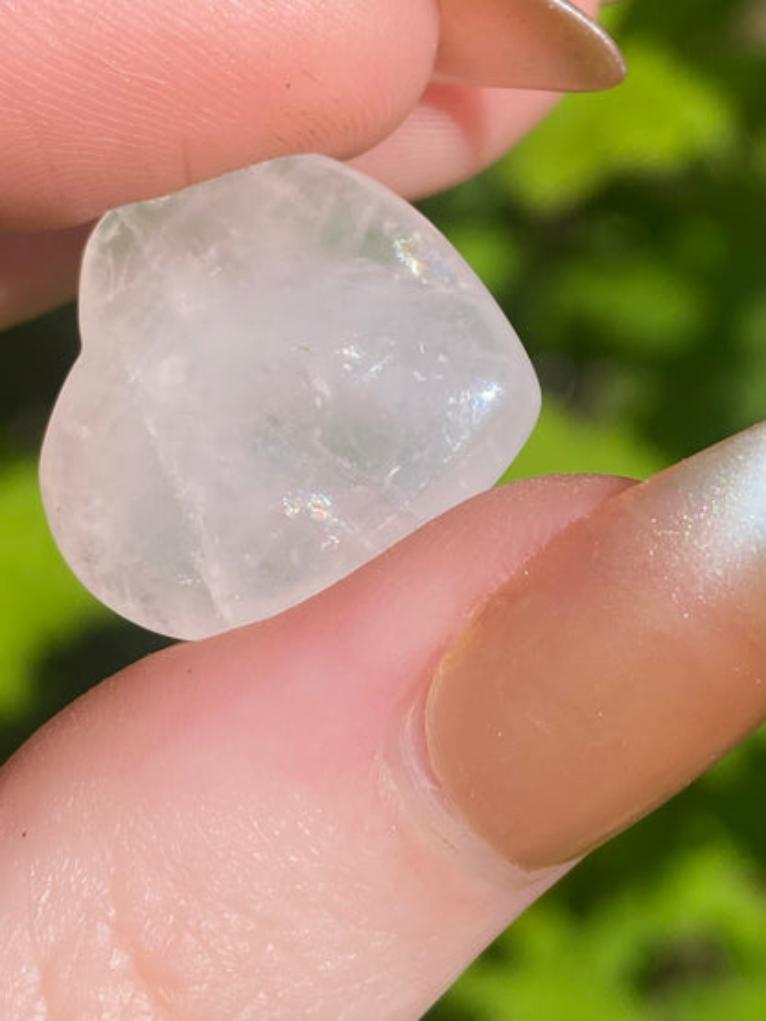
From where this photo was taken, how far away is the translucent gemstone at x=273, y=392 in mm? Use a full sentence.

In this image, the depth of the translucent gemstone at x=273, y=392 is roughly 91 mm.

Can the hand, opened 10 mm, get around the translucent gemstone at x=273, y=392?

nope

